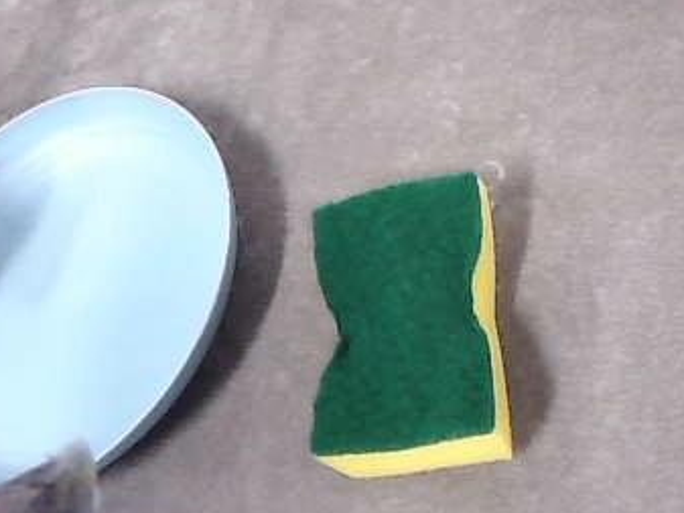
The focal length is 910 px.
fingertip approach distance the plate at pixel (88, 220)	30.1 cm
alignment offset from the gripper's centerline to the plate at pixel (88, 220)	Left 15.2 cm / down 4.9 cm
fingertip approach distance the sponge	15.8 cm
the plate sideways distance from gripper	Left 15.2 cm
